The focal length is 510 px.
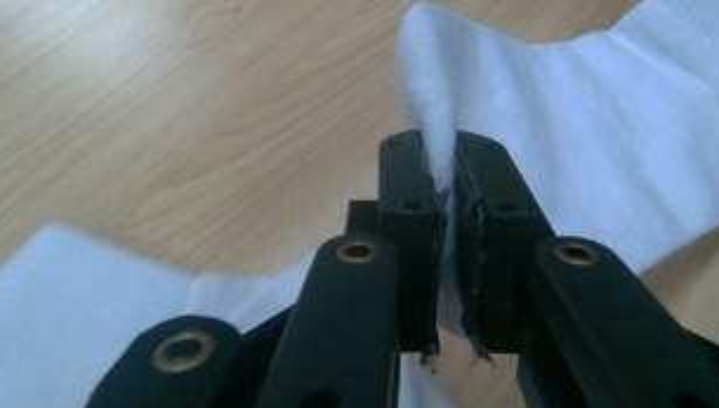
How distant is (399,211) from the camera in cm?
8.4

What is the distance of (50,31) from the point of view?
0.838ft

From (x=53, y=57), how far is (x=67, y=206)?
0.273 feet

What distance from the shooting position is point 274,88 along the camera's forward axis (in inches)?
8.95

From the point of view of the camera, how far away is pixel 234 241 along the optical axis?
0.20 m

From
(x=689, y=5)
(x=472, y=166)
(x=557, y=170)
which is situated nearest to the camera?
(x=472, y=166)

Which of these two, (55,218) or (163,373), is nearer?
(163,373)

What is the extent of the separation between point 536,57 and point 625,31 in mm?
43

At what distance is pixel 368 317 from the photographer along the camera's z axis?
0.07 m

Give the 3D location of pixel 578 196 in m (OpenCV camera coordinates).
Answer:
(0.072, -0.002, 0.162)

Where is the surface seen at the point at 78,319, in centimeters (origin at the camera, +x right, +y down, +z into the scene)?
(-9.2, 3.8, 17.7)

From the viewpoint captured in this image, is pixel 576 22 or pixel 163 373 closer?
pixel 163 373

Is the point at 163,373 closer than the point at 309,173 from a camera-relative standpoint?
Yes

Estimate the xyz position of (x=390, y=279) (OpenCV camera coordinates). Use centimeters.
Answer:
(0.5, 1.1, 7.3)

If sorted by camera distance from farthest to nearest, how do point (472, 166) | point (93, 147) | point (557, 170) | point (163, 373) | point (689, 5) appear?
point (93, 147)
point (689, 5)
point (557, 170)
point (472, 166)
point (163, 373)

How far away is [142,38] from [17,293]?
12.7 centimetres

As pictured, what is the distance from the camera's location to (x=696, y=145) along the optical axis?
0.559 ft

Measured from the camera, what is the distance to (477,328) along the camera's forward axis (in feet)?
0.29

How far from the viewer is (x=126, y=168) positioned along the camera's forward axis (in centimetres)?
21.5

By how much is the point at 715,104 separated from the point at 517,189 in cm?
14.0

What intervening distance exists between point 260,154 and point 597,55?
0.457 feet

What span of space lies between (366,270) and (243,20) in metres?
0.21

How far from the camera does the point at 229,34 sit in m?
0.24
